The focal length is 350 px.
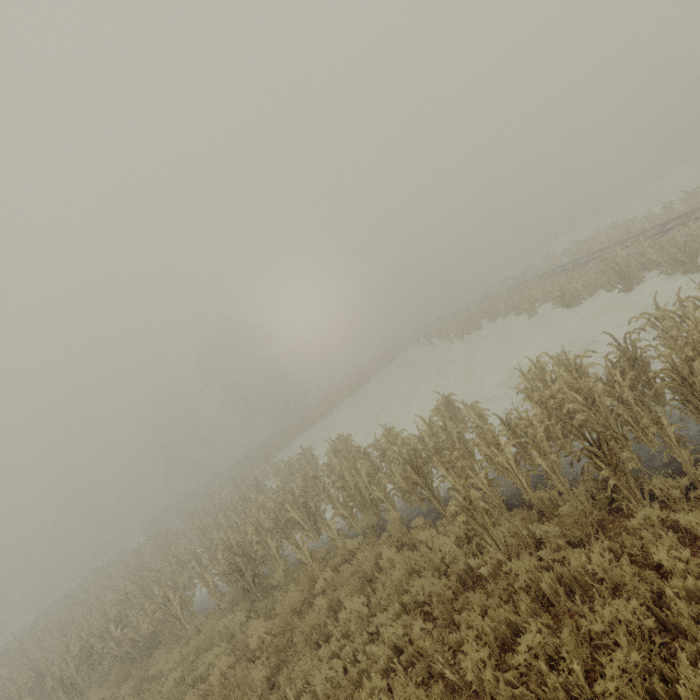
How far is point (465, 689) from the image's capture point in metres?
4.87

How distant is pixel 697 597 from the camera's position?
13.5 ft

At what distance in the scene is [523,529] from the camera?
6.20m

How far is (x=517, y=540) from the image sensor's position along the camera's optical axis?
6.03 metres

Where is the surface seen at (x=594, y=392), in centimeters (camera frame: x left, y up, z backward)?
(-460, -79, -658)

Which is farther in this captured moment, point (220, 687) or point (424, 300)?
point (424, 300)

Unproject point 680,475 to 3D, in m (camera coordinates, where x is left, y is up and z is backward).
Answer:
(-5.44, -2.06, -5.75)

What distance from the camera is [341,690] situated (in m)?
5.67

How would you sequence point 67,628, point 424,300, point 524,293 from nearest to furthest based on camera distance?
1. point 67,628
2. point 524,293
3. point 424,300

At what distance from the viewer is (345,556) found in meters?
9.63

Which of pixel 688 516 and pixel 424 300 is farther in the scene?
pixel 424 300

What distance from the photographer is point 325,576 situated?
855cm

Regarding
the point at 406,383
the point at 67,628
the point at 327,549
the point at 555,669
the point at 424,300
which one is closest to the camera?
the point at 555,669

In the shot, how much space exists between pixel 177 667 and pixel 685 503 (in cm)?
1278

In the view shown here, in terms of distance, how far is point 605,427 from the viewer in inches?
257

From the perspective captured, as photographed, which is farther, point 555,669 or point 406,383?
point 406,383

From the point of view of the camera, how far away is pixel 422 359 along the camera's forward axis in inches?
1371

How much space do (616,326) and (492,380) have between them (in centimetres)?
524
